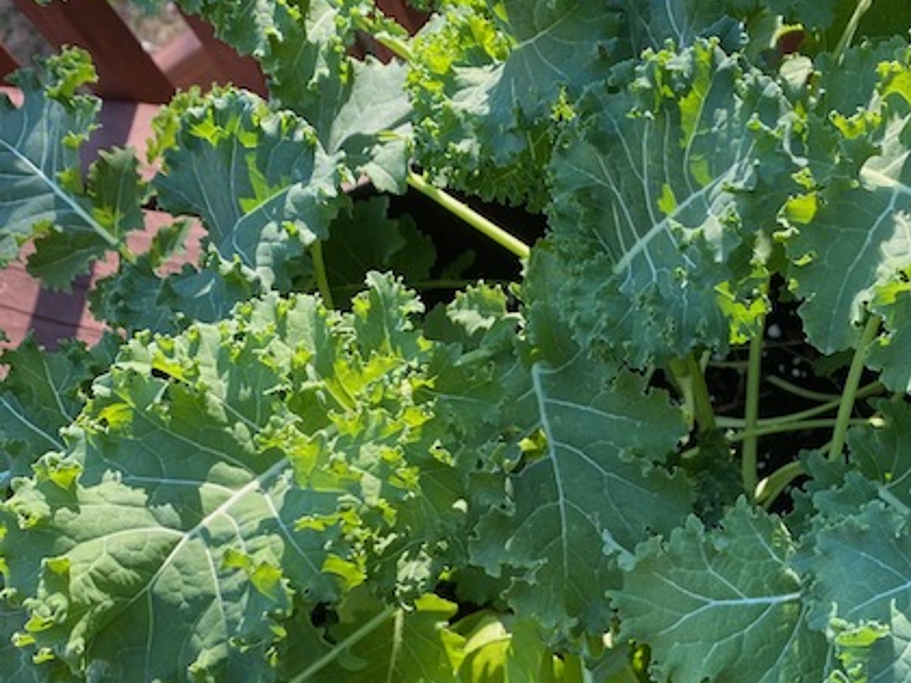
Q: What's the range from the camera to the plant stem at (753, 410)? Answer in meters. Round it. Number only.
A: 1.08
